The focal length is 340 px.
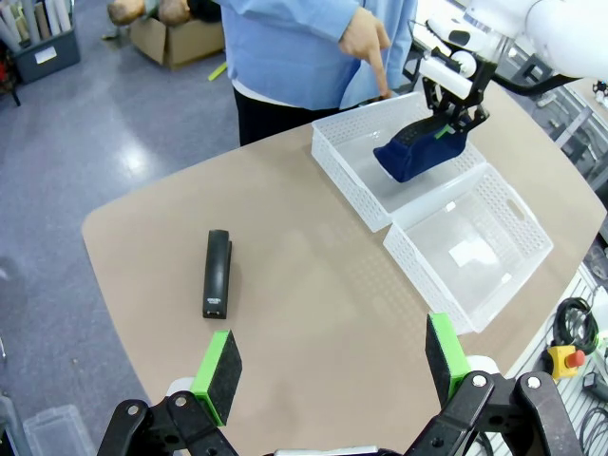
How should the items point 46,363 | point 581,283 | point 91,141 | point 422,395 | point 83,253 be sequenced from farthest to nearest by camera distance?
1. point 91,141
2. point 83,253
3. point 46,363
4. point 581,283
5. point 422,395

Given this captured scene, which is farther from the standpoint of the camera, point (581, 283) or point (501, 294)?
point (581, 283)

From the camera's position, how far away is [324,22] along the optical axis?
0.460 metres

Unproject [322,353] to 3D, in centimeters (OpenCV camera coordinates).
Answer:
(2.3, 16.7, 45.9)

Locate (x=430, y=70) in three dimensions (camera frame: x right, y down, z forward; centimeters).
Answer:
(17.0, -22.1, 41.2)

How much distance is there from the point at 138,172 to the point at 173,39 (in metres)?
0.909

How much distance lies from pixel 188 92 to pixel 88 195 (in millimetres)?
891

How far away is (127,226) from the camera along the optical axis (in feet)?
1.627

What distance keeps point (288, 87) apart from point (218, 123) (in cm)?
128.6

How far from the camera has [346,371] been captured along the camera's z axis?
0.451 metres

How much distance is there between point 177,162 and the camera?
1.681m

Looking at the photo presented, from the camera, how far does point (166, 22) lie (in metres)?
1.651

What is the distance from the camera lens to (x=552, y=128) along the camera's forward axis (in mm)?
2572

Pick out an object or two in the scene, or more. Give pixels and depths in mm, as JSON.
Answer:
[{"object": "stapler", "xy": [217, 274], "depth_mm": 438}]

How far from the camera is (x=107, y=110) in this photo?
179.5cm

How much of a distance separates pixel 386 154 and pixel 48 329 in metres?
1.477

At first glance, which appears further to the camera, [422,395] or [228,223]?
[228,223]

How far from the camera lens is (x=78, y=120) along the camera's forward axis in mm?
1729
